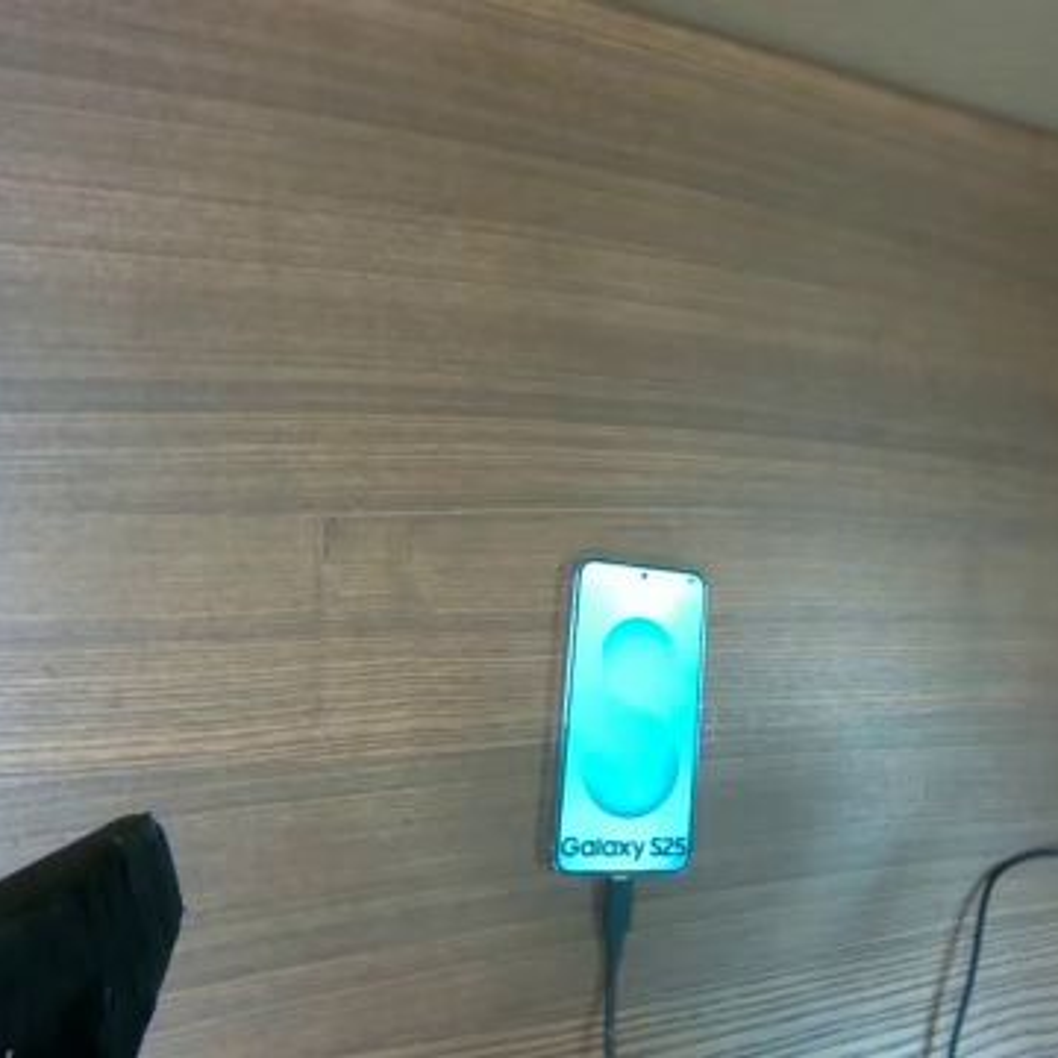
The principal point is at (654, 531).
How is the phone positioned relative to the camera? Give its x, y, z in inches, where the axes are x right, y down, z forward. (-0.2, 1.4, 18.2)
